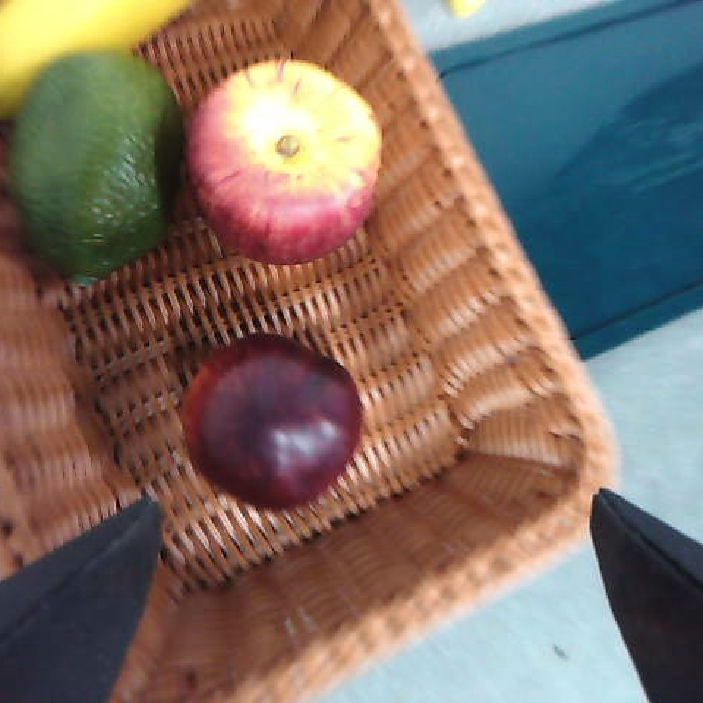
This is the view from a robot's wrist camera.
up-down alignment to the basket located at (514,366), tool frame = 0.022 meters down
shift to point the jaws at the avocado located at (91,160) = 0.097 meters left, 0.053 meters up
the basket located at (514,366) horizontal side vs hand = right
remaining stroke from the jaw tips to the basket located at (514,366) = 0.129 meters
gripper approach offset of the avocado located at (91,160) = 0.127 meters
